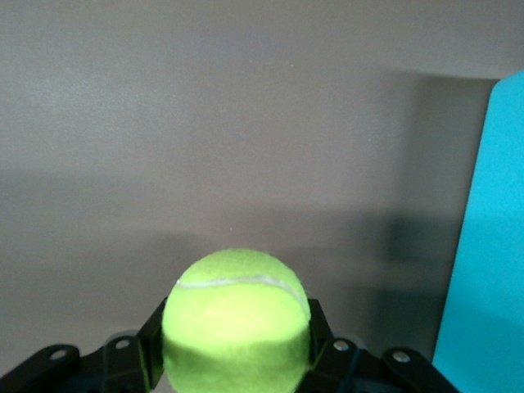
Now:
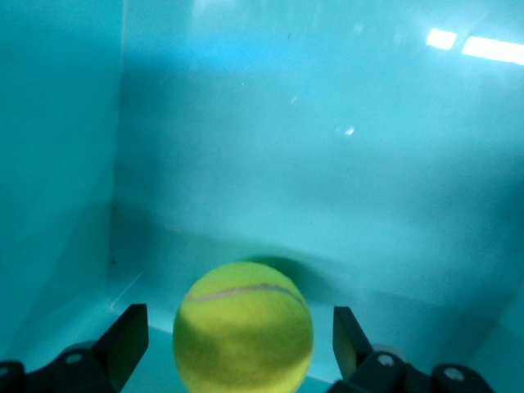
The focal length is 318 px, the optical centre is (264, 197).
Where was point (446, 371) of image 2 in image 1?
on the gripper
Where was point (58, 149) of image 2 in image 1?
[467, 362]
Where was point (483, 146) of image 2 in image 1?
out of view
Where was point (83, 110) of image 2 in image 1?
[460, 328]
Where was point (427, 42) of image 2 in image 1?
out of view
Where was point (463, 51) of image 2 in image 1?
out of view
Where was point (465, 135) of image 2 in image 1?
out of view
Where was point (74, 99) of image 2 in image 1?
[466, 325]
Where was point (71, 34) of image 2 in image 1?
[475, 290]
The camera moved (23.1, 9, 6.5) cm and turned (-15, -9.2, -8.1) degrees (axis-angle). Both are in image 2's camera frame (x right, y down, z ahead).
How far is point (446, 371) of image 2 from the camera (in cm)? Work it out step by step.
Match in image 1: it moves with the camera, so can't triangulate
Estimated depth ≈ 9.7 cm
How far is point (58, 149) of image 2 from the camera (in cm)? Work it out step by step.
Match in image 1: (467, 362)
Lens distortion: small
Corrected for the turn = (467, 362) rotated by (15, 9.2, 8.1) degrees = (498, 309)
Shift in x = 498 - 58 = 440 px
Pixels from centre = 498 - 264 = 234 px
Depth = (focal length * move right - pixels from centre * move ahead) / shift = (318 * 23.1 - 234 * 6.5) / 440 = (7345.8 - 1521) / 440 = 5824.8 / 440 = 13.2 cm
